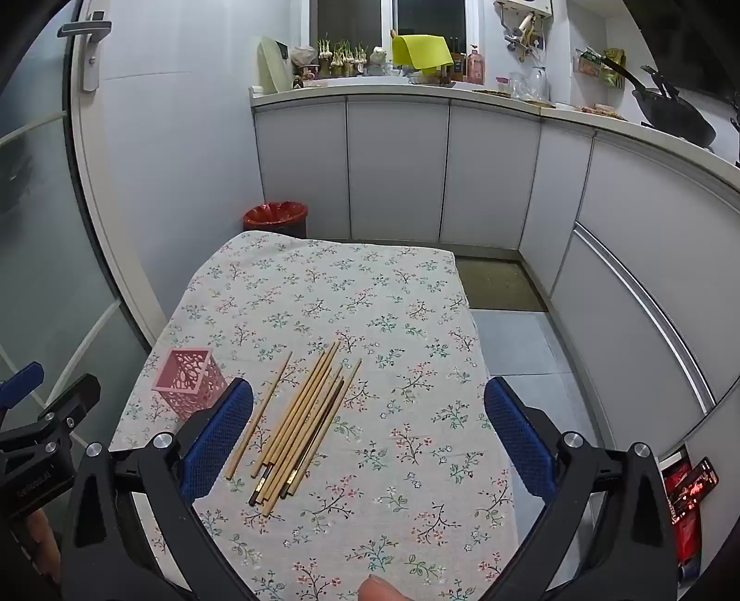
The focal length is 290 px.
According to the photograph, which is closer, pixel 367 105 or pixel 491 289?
pixel 367 105

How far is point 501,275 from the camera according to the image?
1179 millimetres

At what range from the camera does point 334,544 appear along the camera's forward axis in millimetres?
224

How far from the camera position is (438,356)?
44.5 centimetres

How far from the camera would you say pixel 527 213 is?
109.1 cm

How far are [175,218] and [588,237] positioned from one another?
3.929ft

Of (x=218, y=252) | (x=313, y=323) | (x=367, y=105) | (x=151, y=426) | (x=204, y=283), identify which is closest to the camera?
(x=151, y=426)

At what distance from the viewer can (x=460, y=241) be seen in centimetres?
122.3

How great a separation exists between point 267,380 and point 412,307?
29.4 cm

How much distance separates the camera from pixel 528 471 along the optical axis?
0.221 feet

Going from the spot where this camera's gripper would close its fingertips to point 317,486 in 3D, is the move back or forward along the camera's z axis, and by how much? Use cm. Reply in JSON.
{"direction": "forward", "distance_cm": 15.4}

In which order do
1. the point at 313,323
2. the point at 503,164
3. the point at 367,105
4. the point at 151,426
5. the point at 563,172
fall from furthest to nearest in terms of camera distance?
the point at 503,164 > the point at 367,105 > the point at 563,172 > the point at 313,323 > the point at 151,426

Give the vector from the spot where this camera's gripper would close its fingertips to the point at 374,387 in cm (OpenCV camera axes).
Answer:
(0.6, 8.8, 27.3)

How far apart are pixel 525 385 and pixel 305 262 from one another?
711 millimetres

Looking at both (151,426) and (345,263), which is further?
(345,263)

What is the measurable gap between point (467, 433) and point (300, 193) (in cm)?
112.2

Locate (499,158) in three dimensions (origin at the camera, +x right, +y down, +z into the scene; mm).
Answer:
(525, -580, 963)

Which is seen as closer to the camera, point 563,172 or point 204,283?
point 204,283

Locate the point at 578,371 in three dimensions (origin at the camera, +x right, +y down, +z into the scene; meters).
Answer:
(0.661, 0.218, 0.706)

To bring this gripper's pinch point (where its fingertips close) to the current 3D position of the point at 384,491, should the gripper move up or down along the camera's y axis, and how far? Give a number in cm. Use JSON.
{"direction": "down", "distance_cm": 18.2}

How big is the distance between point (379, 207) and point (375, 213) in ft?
0.11

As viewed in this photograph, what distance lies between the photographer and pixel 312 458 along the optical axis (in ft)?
1.03

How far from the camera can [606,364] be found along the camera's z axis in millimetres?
557

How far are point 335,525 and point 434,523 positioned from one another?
0.11 metres

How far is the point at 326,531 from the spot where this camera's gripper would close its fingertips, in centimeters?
24.7

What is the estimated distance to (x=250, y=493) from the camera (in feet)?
0.88

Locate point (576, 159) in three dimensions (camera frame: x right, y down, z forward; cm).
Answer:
(67.2, -46.5, 66.1)
